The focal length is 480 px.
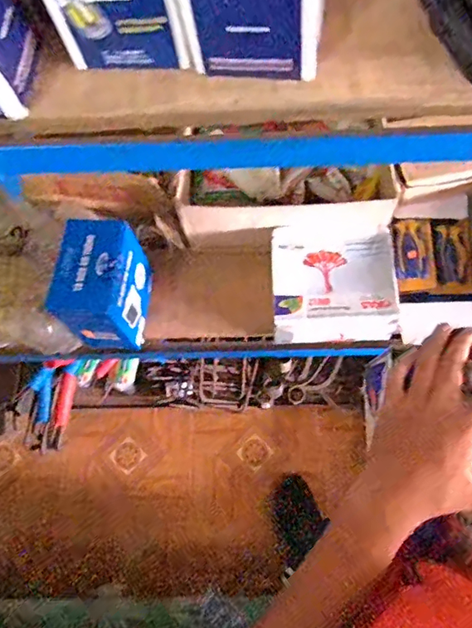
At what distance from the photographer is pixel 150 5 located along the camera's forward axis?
0.33 m

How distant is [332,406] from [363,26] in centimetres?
112.1

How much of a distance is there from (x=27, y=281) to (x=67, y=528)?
0.88 metres

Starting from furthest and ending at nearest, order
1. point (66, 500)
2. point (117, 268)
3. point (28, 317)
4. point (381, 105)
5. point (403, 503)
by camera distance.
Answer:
point (66, 500)
point (28, 317)
point (117, 268)
point (403, 503)
point (381, 105)

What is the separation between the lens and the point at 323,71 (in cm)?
36.1

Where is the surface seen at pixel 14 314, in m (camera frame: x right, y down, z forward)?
(-0.374, 0.003, 0.845)

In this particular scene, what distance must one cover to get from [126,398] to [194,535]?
472 mm

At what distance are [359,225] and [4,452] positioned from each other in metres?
1.30

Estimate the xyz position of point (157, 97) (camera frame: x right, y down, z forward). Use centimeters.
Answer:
(-5.7, -15.7, 36.9)

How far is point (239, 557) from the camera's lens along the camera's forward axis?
4.504 feet

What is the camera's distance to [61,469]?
1474 mm

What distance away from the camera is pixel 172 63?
365mm

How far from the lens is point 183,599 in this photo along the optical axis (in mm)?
1293

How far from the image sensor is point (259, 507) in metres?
1.43

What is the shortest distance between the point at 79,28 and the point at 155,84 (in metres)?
0.06

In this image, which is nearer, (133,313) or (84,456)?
(133,313)

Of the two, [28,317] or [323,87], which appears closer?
[323,87]

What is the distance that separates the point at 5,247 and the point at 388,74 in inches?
28.75

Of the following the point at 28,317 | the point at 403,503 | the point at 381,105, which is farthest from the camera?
the point at 28,317

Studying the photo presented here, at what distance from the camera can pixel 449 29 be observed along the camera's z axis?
1.155 ft

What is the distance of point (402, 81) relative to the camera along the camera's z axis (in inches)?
13.76

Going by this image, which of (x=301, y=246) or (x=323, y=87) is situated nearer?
(x=323, y=87)

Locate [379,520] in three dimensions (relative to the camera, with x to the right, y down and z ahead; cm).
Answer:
(12.4, 17.9, 40.1)
